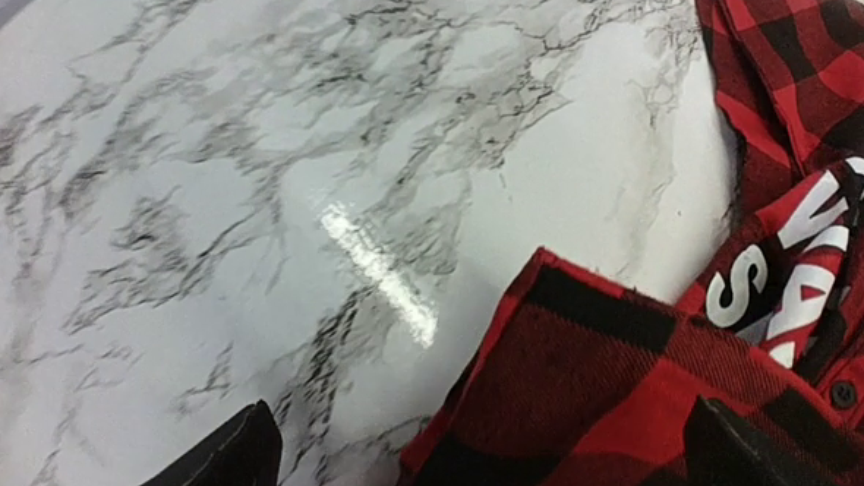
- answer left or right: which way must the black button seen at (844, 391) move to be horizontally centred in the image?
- left
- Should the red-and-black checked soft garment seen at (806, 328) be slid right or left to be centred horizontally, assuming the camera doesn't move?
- left
